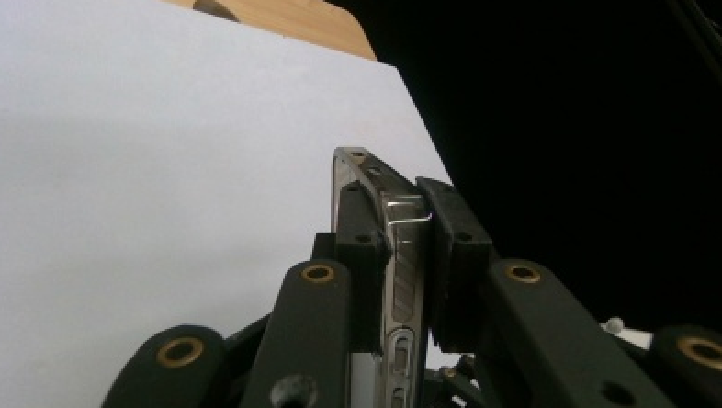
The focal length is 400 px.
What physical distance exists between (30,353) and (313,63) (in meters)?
0.32

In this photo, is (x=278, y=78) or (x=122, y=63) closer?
(x=122, y=63)

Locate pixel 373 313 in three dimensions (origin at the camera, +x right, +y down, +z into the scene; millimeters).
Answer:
(3, 22, 82)

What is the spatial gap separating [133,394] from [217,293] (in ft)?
0.58

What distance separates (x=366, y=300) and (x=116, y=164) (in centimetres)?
18.5

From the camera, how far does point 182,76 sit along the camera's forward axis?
26.3cm

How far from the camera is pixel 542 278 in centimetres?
7.4

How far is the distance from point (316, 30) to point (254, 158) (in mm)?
251

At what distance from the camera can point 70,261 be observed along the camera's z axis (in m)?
0.17

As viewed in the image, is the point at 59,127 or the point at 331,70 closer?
the point at 59,127

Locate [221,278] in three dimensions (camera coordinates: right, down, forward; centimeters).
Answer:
(-7.8, 4.2, 22.2)

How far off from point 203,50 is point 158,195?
12.8 centimetres

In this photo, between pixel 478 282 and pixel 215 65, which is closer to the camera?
pixel 478 282

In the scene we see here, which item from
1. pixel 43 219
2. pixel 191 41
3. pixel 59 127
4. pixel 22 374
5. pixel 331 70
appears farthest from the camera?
pixel 331 70

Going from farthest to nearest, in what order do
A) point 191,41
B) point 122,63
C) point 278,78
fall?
point 278,78 → point 191,41 → point 122,63

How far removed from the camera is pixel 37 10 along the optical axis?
0.692ft

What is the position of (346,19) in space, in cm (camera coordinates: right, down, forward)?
(-2.0, -24.6, 53.1)

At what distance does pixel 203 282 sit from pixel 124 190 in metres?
0.06

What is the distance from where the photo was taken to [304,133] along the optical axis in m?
0.33

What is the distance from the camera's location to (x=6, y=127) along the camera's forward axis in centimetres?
17.8

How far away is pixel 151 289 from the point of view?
0.634 ft

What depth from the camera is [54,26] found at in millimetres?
214

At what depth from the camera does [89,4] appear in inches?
9.25
